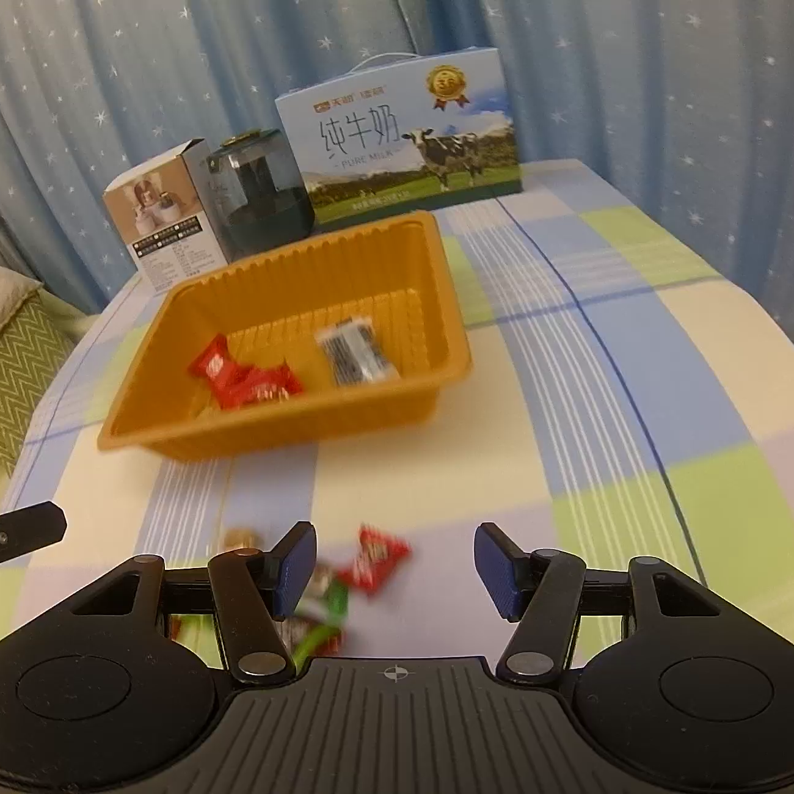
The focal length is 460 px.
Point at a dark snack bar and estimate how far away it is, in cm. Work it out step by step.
Location: (356, 354)
Endpoints: (331, 367), (377, 345)
Size in pixels = sqrt((377 - 331)^2 + (367 - 345)^2) = 51 px
Physical size: about 3.9 cm
Depth = focal length * physical size / size in pixels = 460 * 3.9 / 51 = 35.2 cm
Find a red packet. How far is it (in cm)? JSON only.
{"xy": [374, 559], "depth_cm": 23.9}
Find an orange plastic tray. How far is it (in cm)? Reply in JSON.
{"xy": [298, 269], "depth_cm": 40.7}
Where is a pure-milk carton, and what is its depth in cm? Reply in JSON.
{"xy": [409, 134], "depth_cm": 48.2}
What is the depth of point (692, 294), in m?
0.335
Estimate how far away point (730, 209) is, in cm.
59.0
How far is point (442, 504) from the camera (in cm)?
27.1
